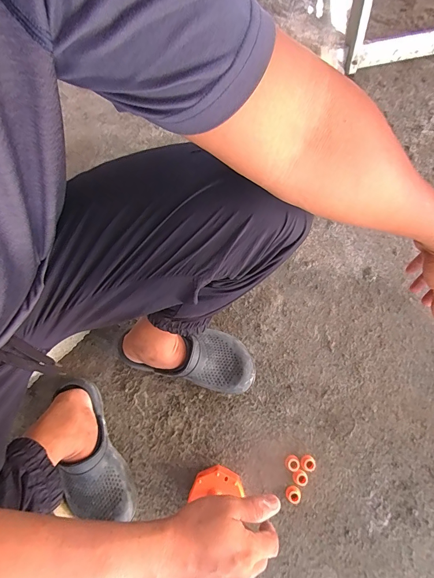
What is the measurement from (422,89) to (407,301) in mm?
646

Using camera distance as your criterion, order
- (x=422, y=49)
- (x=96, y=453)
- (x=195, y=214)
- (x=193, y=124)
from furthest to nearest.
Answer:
(x=422, y=49) > (x=96, y=453) > (x=195, y=214) > (x=193, y=124)

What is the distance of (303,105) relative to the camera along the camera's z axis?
0.225 metres

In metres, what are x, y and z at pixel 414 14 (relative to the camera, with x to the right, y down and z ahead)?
(0.638, -0.886, 1.067)

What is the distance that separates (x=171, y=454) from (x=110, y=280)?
0.453 meters

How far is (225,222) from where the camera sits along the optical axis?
30.6 centimetres

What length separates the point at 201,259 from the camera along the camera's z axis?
1.089 feet

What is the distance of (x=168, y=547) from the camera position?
1.027 ft

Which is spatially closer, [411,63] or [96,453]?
[96,453]

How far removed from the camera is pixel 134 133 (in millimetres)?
949

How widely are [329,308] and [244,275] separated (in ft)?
1.495

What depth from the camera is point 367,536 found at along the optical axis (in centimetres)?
60.3

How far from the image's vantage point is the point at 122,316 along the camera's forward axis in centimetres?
42.6

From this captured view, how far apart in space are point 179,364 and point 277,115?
502 millimetres

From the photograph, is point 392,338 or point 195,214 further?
point 392,338

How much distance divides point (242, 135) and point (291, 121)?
0.039m

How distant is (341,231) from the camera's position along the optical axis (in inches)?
31.80

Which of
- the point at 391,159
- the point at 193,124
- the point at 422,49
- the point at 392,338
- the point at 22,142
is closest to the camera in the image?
the point at 193,124

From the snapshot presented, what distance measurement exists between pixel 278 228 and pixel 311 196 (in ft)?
0.153

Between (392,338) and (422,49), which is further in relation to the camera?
(422,49)

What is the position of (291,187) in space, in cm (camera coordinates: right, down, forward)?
(5.9, -8.0, 26.1)

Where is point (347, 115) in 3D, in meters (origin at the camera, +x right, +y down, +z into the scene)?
(0.095, -0.126, 0.239)

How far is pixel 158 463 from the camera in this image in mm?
665
